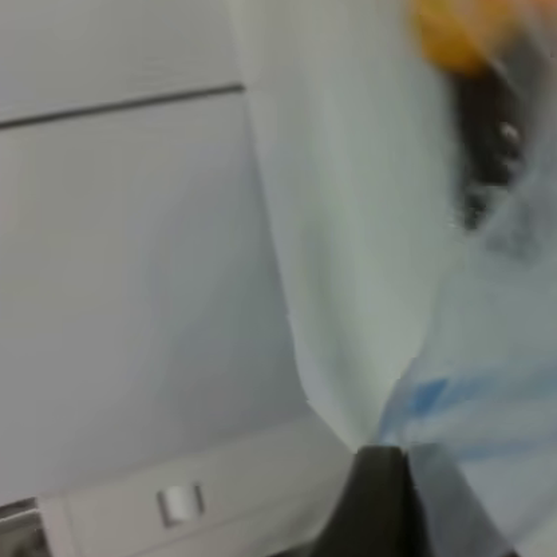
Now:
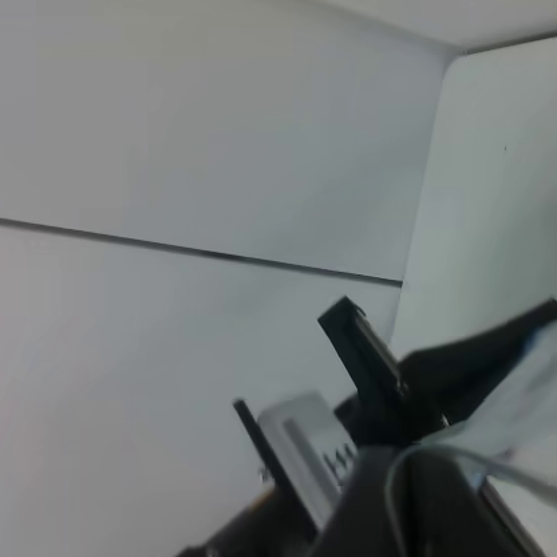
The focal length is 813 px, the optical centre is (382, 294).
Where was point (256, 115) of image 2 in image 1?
out of view
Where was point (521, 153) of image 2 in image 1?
out of view
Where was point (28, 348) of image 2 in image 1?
out of view
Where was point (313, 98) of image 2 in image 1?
out of view
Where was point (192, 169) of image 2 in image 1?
out of view
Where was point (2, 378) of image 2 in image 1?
out of view
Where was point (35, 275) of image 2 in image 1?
out of view
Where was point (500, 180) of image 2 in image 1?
out of view
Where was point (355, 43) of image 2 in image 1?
out of view
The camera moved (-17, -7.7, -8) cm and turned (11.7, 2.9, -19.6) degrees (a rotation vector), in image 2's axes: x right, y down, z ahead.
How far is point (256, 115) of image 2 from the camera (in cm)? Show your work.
Match in image 1: out of view, so can't triangulate
Depth ~ 81.8 cm
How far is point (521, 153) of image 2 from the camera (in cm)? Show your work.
Match in image 1: out of view, so can't triangulate
Depth ~ 74.5 cm
